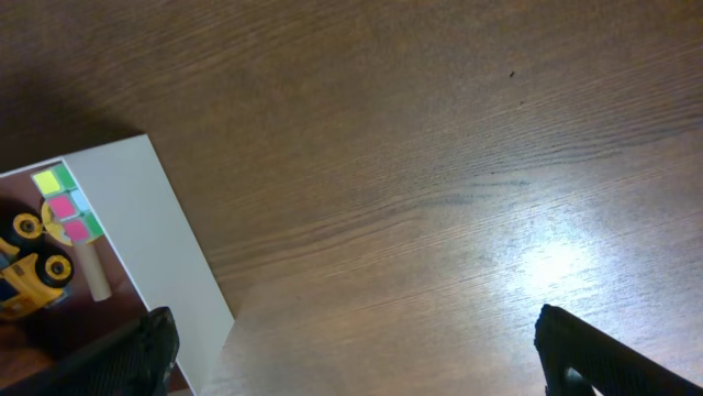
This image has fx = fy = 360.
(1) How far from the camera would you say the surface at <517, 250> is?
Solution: 32.2 cm
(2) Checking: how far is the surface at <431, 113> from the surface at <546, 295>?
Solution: 20.7 cm
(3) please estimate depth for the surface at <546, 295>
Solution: 33.6 cm
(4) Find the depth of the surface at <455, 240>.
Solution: 32.0 cm
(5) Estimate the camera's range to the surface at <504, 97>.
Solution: 28.1 cm
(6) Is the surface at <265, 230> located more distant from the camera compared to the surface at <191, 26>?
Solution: Yes
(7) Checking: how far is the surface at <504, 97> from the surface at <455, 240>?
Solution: 12.7 cm
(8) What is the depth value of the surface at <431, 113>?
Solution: 28.6 cm
